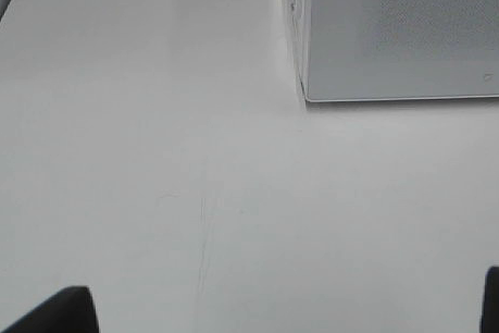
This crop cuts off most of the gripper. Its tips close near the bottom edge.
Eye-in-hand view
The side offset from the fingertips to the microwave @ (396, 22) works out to four inches right.
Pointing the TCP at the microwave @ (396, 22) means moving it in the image up.
